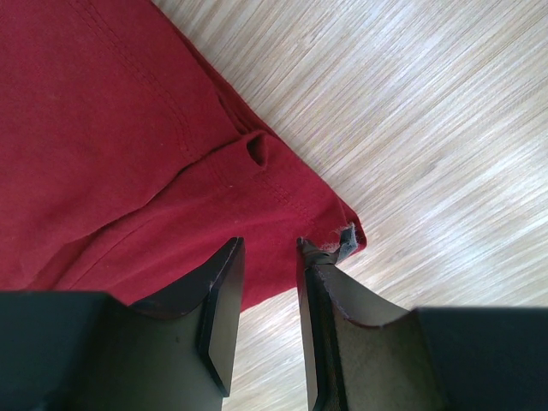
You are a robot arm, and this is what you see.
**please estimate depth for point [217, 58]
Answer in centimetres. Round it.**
14 centimetres

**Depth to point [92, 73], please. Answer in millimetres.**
142 millimetres

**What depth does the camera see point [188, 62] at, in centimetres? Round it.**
14 centimetres

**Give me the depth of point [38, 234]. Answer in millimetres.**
183 millimetres

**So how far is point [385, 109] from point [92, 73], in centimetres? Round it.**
13 centimetres

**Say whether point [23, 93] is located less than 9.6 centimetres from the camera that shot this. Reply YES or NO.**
NO

